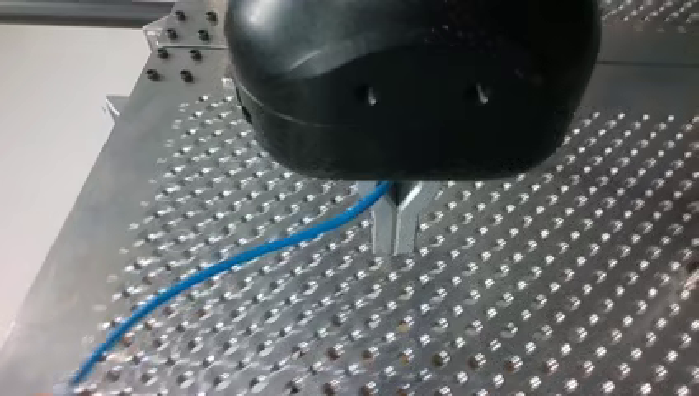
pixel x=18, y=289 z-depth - 32.3cm
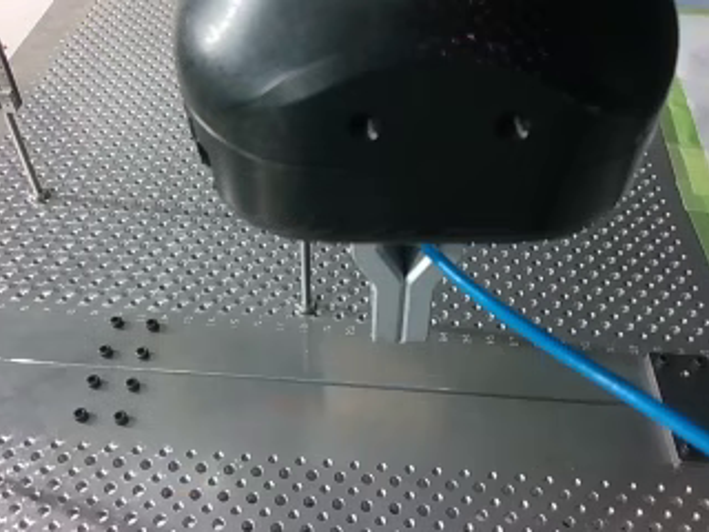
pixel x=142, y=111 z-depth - 78.5cm
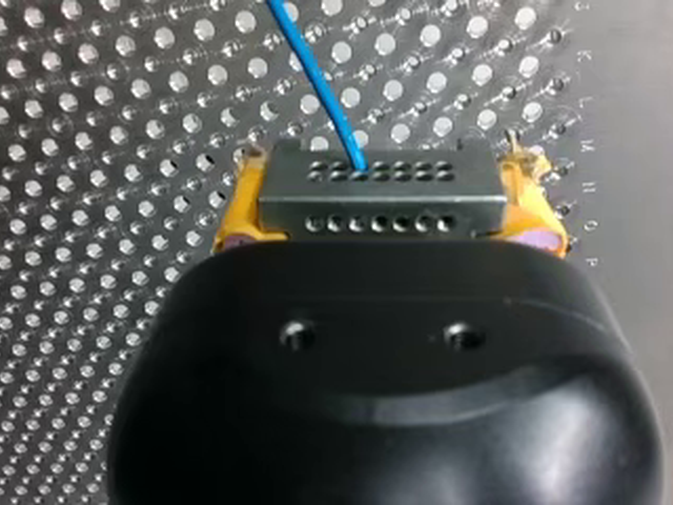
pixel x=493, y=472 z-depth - 6.9cm
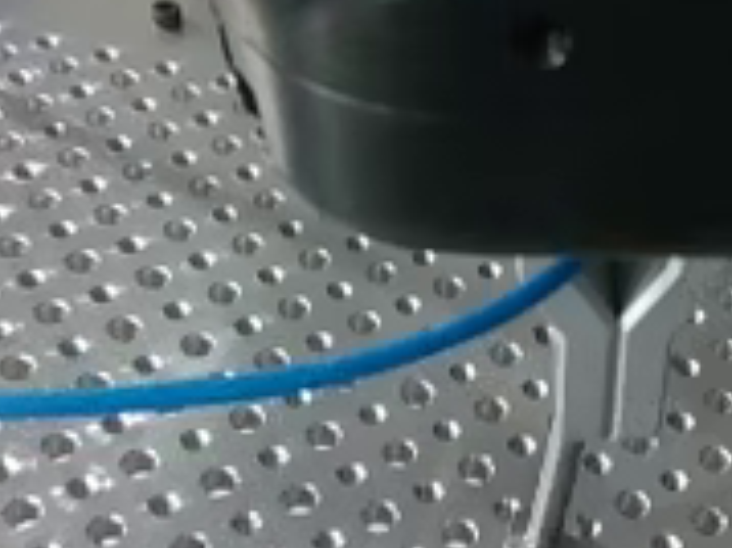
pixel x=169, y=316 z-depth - 34.9cm
